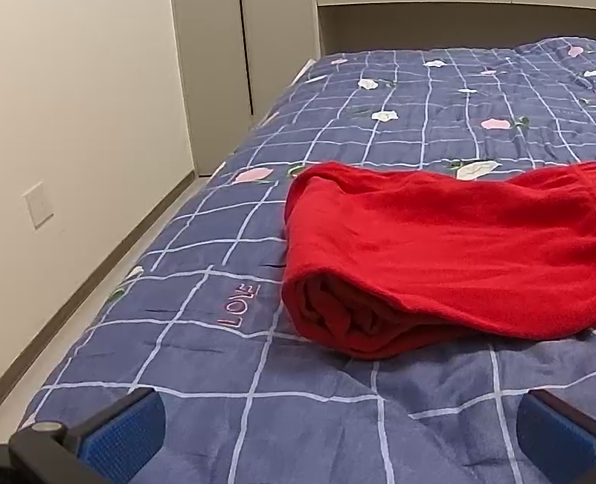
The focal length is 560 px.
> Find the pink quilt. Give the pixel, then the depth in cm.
Not in the image
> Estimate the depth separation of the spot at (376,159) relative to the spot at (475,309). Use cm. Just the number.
32.8
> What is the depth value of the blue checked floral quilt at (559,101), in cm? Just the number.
83.5
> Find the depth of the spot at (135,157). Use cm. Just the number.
172.0
